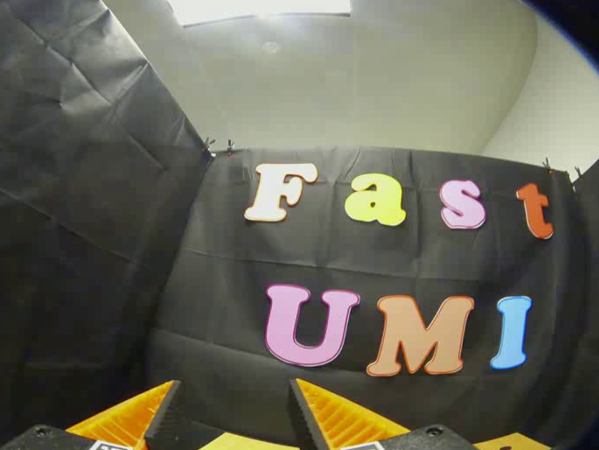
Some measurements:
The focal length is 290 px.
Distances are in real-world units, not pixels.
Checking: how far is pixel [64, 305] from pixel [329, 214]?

Estimated: 94.7 cm.

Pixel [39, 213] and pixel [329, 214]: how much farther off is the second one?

68.3 cm farther.

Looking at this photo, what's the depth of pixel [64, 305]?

45.9 cm.

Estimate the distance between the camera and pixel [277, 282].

I'd estimate 95.1 cm.

